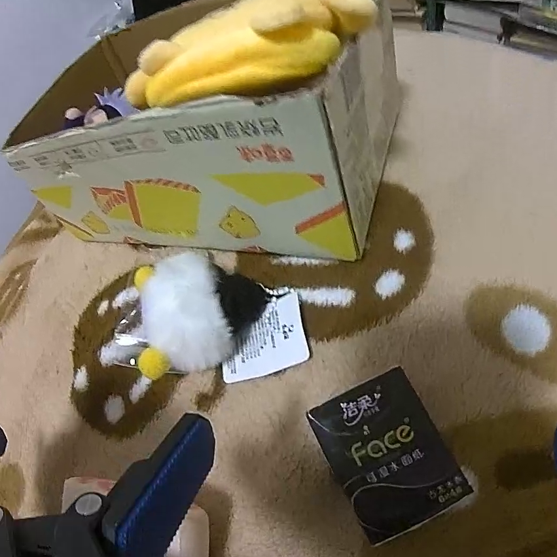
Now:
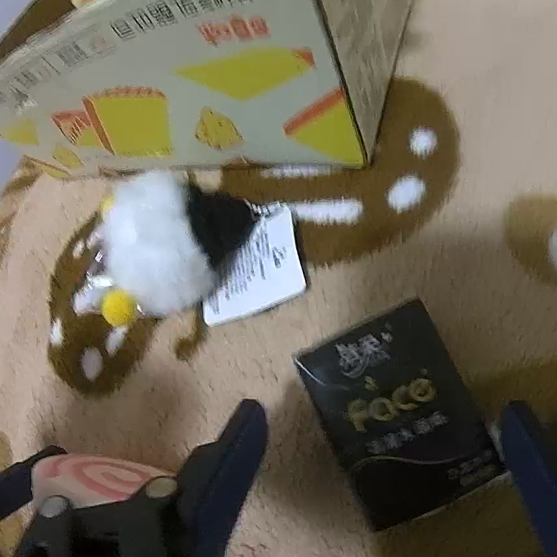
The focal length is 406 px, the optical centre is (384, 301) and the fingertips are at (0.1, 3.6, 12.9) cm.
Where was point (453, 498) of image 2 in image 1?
[428, 517]
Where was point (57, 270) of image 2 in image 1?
[81, 323]
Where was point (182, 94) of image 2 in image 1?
[214, 193]
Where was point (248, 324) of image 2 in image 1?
[261, 383]
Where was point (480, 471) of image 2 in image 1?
[452, 492]
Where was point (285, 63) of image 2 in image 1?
[302, 182]
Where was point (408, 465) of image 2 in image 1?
[396, 489]
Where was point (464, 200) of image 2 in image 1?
[435, 290]
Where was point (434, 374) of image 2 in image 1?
[414, 422]
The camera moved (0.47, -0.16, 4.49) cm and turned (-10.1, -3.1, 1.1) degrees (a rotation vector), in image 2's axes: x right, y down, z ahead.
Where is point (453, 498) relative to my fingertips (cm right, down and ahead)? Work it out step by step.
Match in image 1: (428, 517)
Lens distortion: too large to triangulate
Depth ≈ 11.0 cm
Right of the camera ≈ 2.1 cm
Down from the camera ≈ 5.9 cm
From the fingertips = (right, down, depth) − fingertips = (2.1, 5.9, 11.0) − (0.1, 3.6, 12.9) = (2.0, 2.3, -1.9) cm
Between the fingers? maybe
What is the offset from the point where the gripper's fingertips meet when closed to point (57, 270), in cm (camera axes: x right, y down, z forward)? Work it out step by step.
Match in image 1: (81, 323)
Lens distortion: too large to triangulate
Depth ≈ 19.5 cm
Right of the camera ≈ -20.7 cm
Down from the camera ≈ -2.0 cm
From the fingertips = (right, down, depth) − fingertips = (-20.7, -2.0, 19.5) − (0.1, 3.6, 12.9) = (-20.8, -5.6, 6.6) cm
Between the fingers? no
